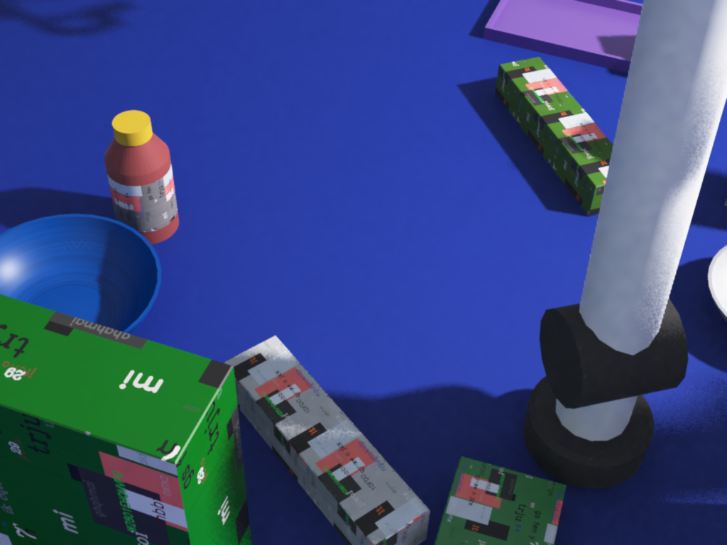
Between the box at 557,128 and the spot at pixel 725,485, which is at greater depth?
The box at 557,128.
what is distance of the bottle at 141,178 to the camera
33 inches.
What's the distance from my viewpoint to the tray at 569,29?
44 inches.
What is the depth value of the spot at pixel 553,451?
28 inches.
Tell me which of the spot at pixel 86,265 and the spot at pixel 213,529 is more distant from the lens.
The spot at pixel 86,265.
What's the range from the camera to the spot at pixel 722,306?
32 inches.
